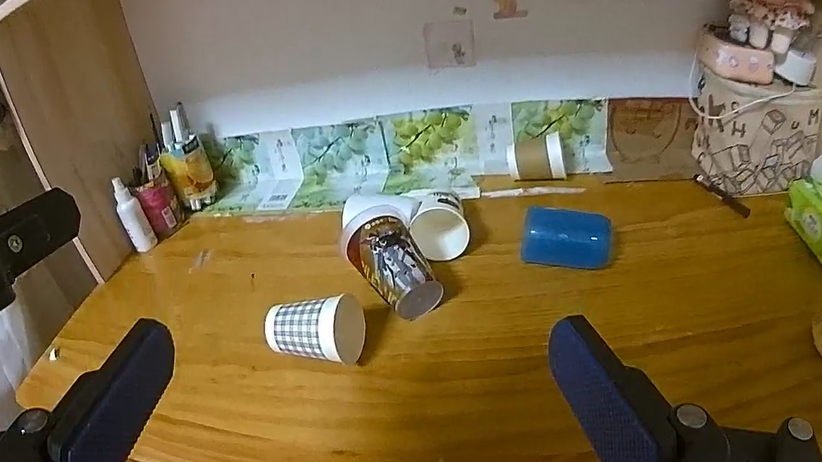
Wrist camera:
Prompt: Which way along the image's horizontal axis does the grey-checked paper cup at (313, 330) need to go to meet the brown paper cup at (535, 157)? Reply with left or right.
Response: right

Prompt: Horizontal direction for moving the grey-checked paper cup at (313, 330) to the blue cup at (566, 237)? (left/right)
Response: right

Prompt: Taking the grey-checked paper cup at (313, 330) as the reference, is the brown paper cup at (535, 157) farther or closer from the camera's point of view?
Response: farther

Prompt: To land on the blue cup at (566, 237), should the grey-checked paper cup at (313, 330) move up or down on screen?
Response: up

Prompt: Which horizontal direction in the frame leads the blue cup at (566, 237) to the printed picture cup at (393, 263)?
Response: left

Prompt: On the screen, to get to the printed picture cup at (393, 263), which vertical direction does the brown paper cup at (535, 157) need to take?
Response: down

